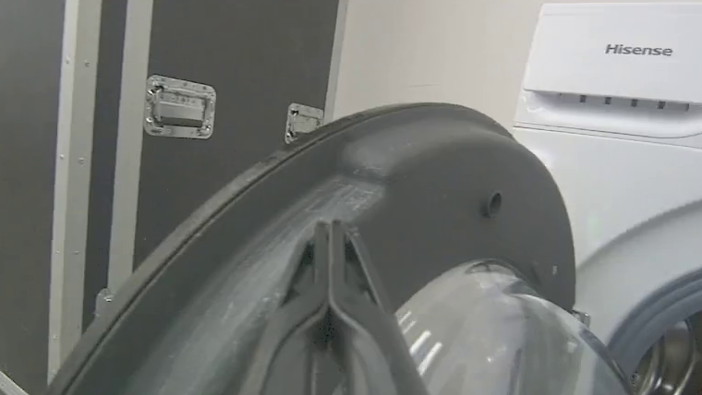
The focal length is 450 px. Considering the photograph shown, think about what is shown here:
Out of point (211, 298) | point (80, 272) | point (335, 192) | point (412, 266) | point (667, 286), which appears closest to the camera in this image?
point (211, 298)

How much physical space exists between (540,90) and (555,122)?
0.121 ft

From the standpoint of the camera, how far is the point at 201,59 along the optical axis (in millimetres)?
852

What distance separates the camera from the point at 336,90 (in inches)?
49.97

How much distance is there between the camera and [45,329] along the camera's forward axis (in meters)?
0.728

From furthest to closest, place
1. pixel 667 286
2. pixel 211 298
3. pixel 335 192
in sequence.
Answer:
pixel 667 286 > pixel 335 192 > pixel 211 298

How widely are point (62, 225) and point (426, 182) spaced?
0.692 m

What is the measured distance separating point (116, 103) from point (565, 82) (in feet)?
2.135

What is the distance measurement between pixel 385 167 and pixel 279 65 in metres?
0.935

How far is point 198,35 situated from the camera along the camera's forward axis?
835 mm

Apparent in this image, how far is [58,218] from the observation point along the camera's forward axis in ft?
2.268

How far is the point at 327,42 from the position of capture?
1193mm

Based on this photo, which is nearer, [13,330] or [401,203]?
[401,203]

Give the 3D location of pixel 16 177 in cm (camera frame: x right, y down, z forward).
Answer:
(-57.7, -3.4, 75.0)

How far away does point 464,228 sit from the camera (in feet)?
0.743

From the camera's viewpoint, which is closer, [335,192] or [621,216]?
[335,192]

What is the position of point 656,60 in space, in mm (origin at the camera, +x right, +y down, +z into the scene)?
(288, -130, 431)

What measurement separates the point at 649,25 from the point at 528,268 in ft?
1.010

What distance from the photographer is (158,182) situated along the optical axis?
81.2 cm

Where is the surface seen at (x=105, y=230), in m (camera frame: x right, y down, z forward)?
(-0.409, 0.055, 0.735)

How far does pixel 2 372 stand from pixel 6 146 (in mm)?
427

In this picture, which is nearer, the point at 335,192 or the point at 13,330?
the point at 335,192

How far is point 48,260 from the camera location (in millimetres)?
712
